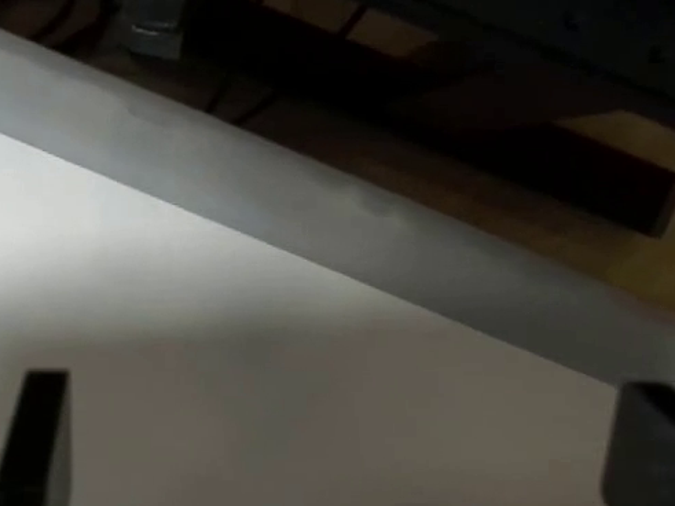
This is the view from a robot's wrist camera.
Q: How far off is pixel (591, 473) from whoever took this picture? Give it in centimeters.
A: about 39.7 centimeters
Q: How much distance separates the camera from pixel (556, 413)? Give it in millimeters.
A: about 394 millimeters
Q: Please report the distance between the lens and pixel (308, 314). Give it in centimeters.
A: about 37.5 centimeters
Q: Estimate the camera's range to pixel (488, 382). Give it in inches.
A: about 15.3 inches
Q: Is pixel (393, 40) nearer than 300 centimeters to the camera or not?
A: yes
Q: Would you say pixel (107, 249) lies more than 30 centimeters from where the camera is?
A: yes
